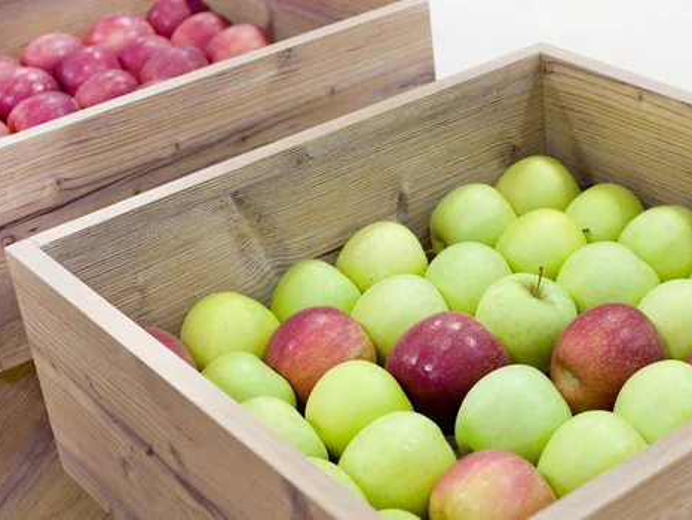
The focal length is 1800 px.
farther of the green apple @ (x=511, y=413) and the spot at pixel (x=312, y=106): the spot at pixel (x=312, y=106)
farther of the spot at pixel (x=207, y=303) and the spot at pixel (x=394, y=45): the spot at pixel (x=394, y=45)
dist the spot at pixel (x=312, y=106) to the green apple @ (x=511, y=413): 0.5 meters
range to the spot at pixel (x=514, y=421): 1.2 meters
